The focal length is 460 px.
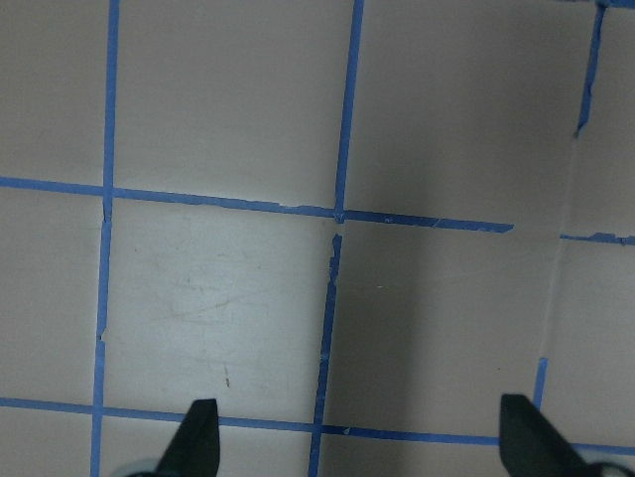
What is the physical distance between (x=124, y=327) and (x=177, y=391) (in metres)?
0.089

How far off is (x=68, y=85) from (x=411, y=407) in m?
0.492

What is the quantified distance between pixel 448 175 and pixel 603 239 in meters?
0.183

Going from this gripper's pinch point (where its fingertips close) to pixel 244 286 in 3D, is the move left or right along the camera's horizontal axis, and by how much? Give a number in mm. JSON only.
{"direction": "left", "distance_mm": 93}

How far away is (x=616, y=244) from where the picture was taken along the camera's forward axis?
0.493 metres

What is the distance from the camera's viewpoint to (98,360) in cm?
49.6

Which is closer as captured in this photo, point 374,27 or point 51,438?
point 374,27

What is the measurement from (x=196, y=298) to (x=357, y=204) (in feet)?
0.648

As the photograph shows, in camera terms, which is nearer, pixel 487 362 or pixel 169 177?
pixel 169 177

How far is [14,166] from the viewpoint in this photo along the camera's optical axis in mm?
468

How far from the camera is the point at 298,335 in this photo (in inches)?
19.57

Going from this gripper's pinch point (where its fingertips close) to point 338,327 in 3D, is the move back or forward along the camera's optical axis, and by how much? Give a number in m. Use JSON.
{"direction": "forward", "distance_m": 0.337}

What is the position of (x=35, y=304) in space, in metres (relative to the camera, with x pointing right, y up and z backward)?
(-0.302, -0.068, -0.486)

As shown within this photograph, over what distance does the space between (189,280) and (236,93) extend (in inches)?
7.84

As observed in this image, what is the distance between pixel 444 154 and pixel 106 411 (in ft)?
1.497

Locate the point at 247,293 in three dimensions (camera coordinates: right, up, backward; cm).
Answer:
(-7.7, -5.7, -49.0)

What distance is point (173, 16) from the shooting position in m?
0.454

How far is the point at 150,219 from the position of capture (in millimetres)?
478

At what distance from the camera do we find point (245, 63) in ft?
1.513

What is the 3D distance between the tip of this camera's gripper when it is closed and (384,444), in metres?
0.398

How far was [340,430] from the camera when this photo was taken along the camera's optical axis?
0.511 m

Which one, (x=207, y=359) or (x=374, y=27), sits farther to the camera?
(x=207, y=359)

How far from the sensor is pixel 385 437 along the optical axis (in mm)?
514

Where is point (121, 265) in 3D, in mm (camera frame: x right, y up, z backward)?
(-209, -27, -483)

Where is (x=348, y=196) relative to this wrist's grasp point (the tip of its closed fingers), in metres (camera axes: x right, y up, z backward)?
(0.017, 0.103, -0.320)
